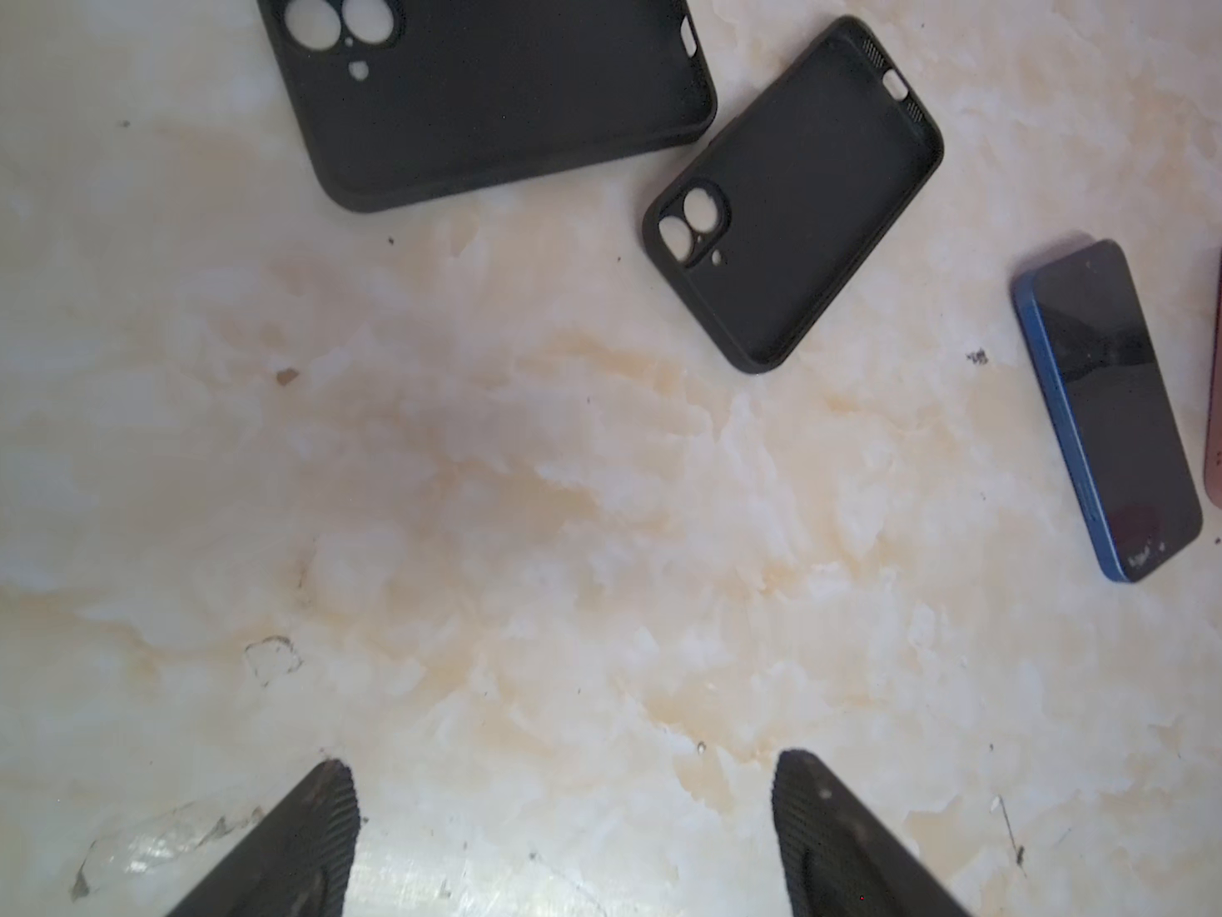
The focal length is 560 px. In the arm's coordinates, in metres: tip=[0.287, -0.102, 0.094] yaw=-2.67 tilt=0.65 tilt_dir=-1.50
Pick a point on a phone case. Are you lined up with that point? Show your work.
Phone case: at (816, 168)
Going straight down, the gripper lands at: (477, 685)
Offset right in the picture ≈ 0.136 m
Offset up in the picture ≈ 0.185 m
Picture right, in the arm's axes = (cos(yaw), sin(yaw)) = (cos(-2.67), sin(-2.67)) = (-0.891, -0.454)
Picture up, in the arm's axes = (-sin(yaw), cos(yaw)) = (0.454, -0.891)
Move = offset right * picture right + offset up * picture up = 0.136 * (-0.891, -0.454) + 0.185 * (0.454, -0.891) = (-0.037, -0.227) m
Target = tip + move = (0.287, -0.102) + (-0.037, -0.227) = (0.250, -0.329) m
Length of the move = sqrt((-0.037)^2 + (-0.227)^2) = 0.230 m
Lined up (within 0.02 m)? 0.230 >= 0.02, so no
